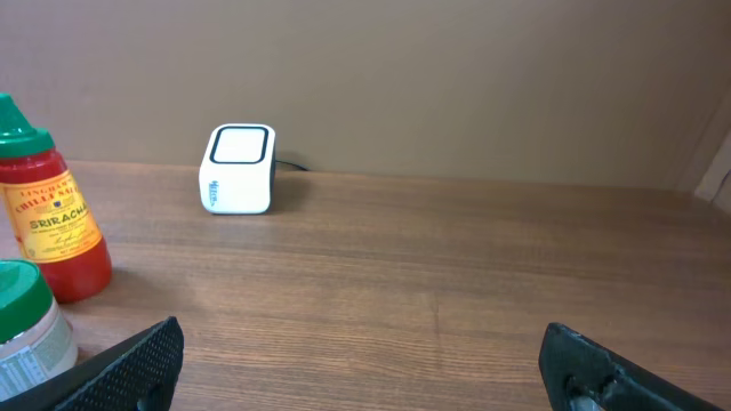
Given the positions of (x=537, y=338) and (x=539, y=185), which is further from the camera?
(x=539, y=185)

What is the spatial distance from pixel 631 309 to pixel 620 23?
40.0 cm

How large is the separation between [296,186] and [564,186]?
17.68 inches

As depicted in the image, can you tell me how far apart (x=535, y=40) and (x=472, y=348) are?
17.55 inches

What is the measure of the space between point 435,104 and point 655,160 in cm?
38.2

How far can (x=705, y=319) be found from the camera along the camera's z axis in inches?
14.15

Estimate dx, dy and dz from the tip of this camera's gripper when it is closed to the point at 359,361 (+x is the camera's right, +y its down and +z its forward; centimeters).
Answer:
(-0.2, 9.2, 20.2)

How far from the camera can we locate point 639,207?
0.570 meters

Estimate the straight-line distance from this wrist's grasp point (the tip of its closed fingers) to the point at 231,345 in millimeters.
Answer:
249

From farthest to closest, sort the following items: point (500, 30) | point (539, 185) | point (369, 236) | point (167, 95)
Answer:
point (539, 185) > point (167, 95) > point (500, 30) > point (369, 236)

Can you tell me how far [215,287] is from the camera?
1.205ft

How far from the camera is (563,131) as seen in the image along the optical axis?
592mm

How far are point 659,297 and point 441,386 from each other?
0.274 meters

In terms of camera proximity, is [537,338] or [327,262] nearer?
[537,338]

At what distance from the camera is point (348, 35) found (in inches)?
21.02

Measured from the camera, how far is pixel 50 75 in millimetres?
575

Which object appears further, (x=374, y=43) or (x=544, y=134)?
(x=544, y=134)

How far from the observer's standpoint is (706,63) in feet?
1.757

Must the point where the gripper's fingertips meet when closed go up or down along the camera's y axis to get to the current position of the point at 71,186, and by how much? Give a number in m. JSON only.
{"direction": "up", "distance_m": 0.050}

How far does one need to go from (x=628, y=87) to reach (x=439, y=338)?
504mm

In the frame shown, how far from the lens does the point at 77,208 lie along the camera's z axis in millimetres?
319

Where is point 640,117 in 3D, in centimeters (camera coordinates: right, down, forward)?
(43.7, -13.7, 57.6)

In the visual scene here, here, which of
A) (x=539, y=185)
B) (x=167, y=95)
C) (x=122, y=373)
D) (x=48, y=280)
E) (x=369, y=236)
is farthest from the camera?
(x=539, y=185)

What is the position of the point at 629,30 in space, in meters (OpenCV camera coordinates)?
(0.378, -0.246, 0.518)

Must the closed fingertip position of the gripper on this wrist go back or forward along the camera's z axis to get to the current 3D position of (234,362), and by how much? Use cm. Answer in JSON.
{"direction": "forward", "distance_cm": 19.5}

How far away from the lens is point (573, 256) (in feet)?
1.455

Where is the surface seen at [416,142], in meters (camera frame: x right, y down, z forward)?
(0.089, -0.102, 0.608)
